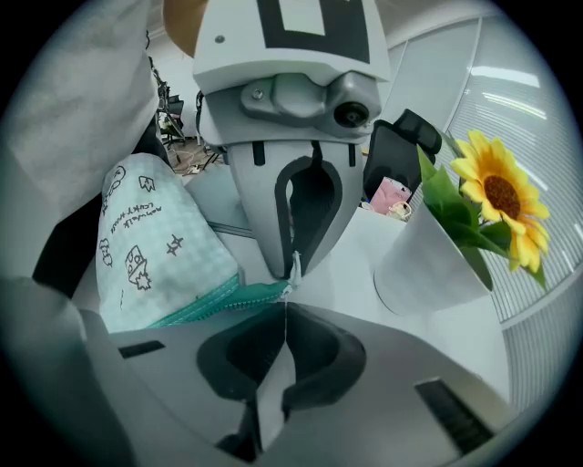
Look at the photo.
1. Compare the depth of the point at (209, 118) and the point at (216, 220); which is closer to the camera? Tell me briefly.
Closer: the point at (209, 118)
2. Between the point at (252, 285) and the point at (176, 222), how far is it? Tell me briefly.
Close to 7.7 cm.
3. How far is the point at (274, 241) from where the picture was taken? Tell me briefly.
It's roughly 10.8 cm from the lens.
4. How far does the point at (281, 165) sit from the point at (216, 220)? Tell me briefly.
Somewhere around 10.2 cm.
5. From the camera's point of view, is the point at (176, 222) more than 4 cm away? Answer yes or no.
Yes.
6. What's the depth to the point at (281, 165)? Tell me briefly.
I'd say 9.4 cm.
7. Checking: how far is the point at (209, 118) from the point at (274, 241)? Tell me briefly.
roughly 9.9 cm
